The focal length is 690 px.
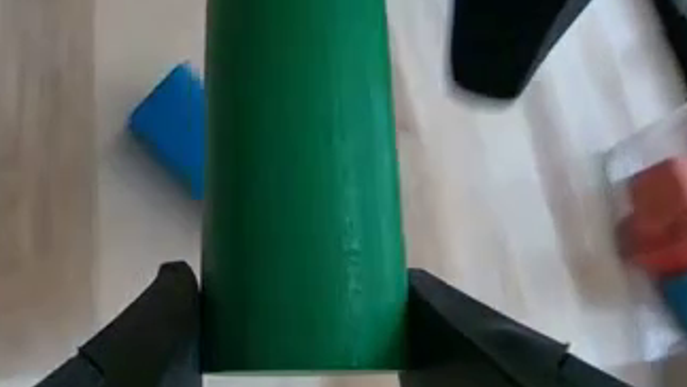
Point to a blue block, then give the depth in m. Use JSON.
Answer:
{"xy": [169, 128], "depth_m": 0.235}

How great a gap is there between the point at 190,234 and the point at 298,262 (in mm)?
168

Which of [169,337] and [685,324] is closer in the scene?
[169,337]

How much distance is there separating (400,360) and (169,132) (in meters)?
0.164

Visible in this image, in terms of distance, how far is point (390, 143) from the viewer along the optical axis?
0.334ft

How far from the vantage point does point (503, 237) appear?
0.369 metres

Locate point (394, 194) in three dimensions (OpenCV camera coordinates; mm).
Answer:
(7, 0, 99)

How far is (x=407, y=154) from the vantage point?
34.6cm

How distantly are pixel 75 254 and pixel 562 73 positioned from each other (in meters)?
0.361

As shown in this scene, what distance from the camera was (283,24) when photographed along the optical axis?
0.096m

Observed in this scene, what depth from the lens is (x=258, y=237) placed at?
0.089 meters

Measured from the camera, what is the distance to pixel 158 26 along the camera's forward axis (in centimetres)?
27.5

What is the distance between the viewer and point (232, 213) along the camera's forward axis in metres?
0.092

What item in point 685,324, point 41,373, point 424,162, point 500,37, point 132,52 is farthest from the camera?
point 685,324

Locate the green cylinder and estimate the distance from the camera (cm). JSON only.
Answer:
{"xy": [303, 164], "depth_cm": 9.1}

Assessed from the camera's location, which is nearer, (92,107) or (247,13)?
(247,13)

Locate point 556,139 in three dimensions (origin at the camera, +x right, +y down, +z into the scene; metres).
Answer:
(0.125, -0.033, 0.440)

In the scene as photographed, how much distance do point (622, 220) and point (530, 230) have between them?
8.6 centimetres

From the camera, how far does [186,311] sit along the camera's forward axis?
3.40 inches
